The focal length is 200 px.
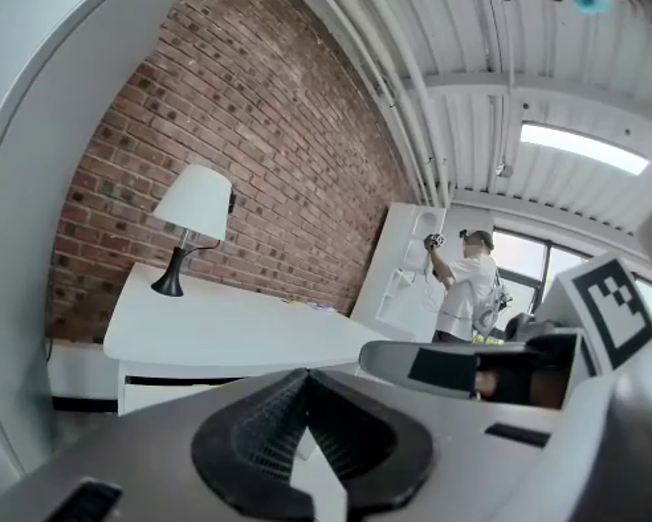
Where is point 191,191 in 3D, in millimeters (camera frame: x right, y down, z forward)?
(-333, -180, 425)

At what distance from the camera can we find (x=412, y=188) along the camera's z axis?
275.4 centimetres

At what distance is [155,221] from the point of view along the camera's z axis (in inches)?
24.28

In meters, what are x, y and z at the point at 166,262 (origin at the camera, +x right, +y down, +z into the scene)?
(-0.658, 0.003, 0.681)

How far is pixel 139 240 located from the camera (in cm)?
58.0

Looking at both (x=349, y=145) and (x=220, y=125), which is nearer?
(x=220, y=125)

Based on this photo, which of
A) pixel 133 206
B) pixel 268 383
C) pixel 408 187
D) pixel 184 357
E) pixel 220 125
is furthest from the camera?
pixel 408 187

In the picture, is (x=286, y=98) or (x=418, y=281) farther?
(x=418, y=281)

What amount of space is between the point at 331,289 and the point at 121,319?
1.518 meters

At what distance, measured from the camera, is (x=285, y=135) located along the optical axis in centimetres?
98.6

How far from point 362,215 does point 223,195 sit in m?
1.450

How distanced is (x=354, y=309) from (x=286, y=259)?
1.054m

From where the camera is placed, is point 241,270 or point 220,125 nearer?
point 220,125

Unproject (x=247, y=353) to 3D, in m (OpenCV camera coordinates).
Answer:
(-0.164, 0.195, 0.377)

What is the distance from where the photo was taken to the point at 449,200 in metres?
2.771

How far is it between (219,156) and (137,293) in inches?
26.14

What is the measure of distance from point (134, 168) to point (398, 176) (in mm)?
2419

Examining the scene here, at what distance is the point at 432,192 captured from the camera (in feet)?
8.383

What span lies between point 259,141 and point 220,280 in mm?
721

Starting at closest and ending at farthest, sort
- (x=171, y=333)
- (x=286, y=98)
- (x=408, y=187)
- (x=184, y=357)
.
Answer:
(x=184, y=357), (x=171, y=333), (x=286, y=98), (x=408, y=187)

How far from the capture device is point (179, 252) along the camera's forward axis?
1.588 ft

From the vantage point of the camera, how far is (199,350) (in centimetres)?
30.5

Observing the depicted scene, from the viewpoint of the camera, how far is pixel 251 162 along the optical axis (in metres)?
0.878
